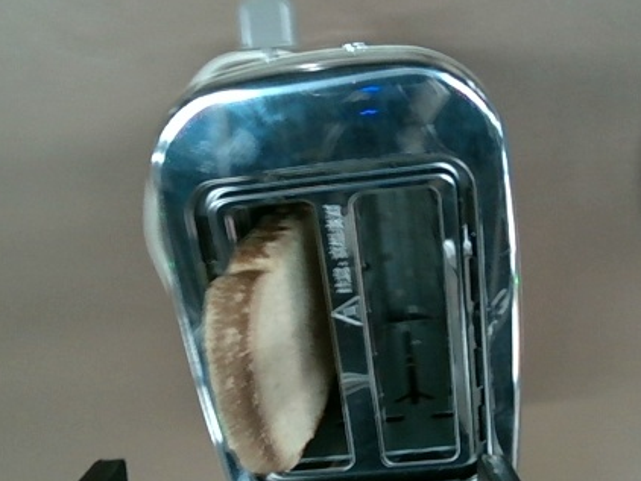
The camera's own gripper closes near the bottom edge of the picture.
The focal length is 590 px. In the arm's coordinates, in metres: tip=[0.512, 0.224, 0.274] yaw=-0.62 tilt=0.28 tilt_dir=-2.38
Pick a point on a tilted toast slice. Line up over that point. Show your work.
Tilted toast slice: at (271, 346)
Going straight down, the gripper lands at: (332, 302)
Offset right in the image ≈ -0.023 m
Offset up in the image ≈ -0.007 m
Image right, in the arm's axes = (cos(yaw), sin(yaw)) = (cos(-0.62), sin(-0.62)) = (0.814, -0.581)
Image up, in the arm's axes = (-sin(yaw), cos(yaw)) = (0.581, 0.814)
Move = offset right · image right + offset up · image up = -0.023 · (0.814, -0.581) + (-0.007) · (0.581, 0.814) = (-0.023, 0.008) m
Target = tip + move = (0.512, 0.224) + (-0.023, 0.008) = (0.489, 0.232) m
Length of the move = √((-0.023)² + 0.008²) = 0.024 m
Already lined up (within 0.02 m)? 0.024 ≥ 0.02, so no
